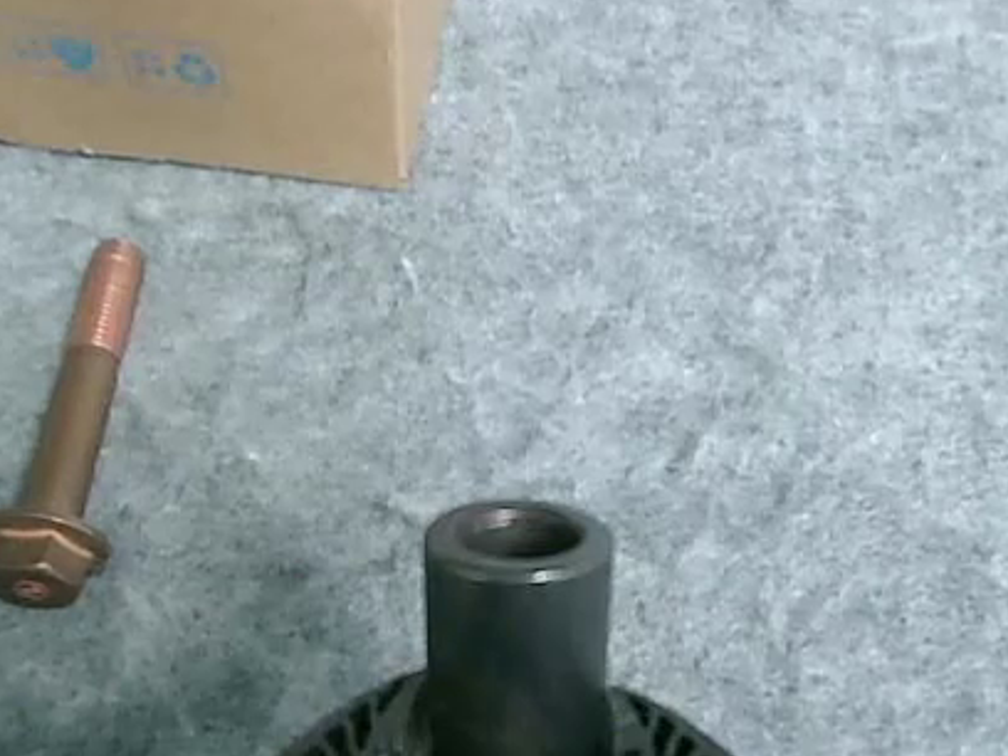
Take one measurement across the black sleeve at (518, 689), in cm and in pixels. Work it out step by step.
Actual span ≈ 1.9 cm
Opposite edges: (431, 689), (606, 689)
Span in pixels = 606 - 431 = 175 px
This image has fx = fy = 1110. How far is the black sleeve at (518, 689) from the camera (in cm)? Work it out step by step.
Depth = focal length · actual span / span in pixels = 1110 · 1.9 / 175 = 12.1 cm
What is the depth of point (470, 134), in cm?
24.2
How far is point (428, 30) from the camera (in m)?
0.230
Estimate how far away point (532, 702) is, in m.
0.114
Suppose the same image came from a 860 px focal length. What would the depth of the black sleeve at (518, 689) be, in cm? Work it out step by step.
Depth = focal length · actual span / span in pixels = 860 · 1.9 / 175 = 9.3 cm
